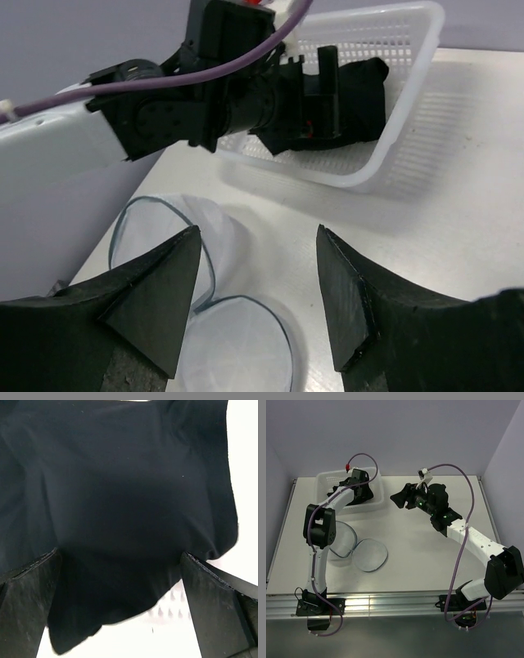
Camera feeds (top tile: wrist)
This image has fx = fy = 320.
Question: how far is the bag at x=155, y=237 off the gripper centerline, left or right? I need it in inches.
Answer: Left by 6.3in.

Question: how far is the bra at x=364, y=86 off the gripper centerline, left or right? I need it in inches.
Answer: Right by 5.2in.

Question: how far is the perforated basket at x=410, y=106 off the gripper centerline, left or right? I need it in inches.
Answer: Right by 6.1in.

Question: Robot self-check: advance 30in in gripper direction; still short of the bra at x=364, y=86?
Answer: No.

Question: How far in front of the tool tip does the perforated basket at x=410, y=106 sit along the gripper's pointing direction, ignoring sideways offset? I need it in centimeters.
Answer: 21.0cm.

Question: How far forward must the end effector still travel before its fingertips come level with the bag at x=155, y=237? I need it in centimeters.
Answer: 16.8cm.

